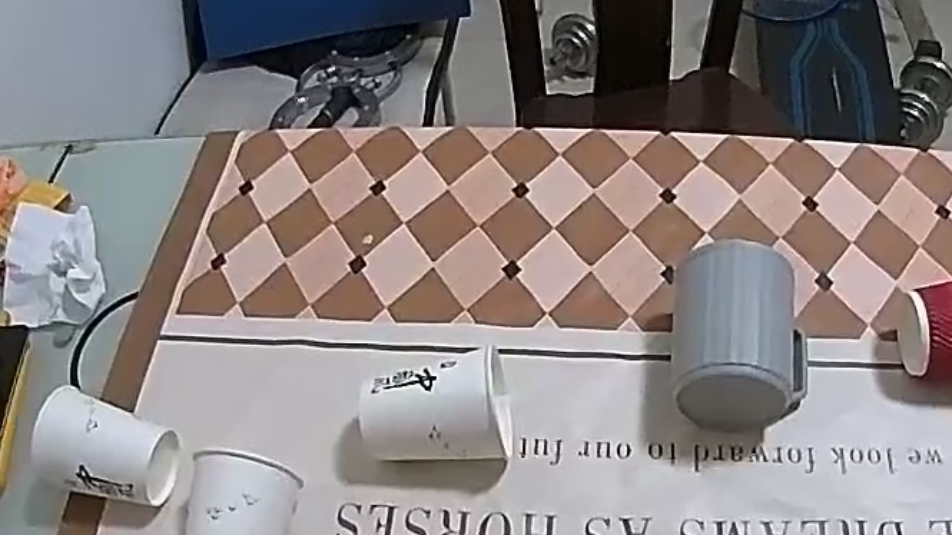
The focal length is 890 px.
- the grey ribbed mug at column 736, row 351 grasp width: 0.080 meters
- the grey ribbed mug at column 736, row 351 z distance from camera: 0.515 meters
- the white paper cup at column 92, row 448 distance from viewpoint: 0.483 meters
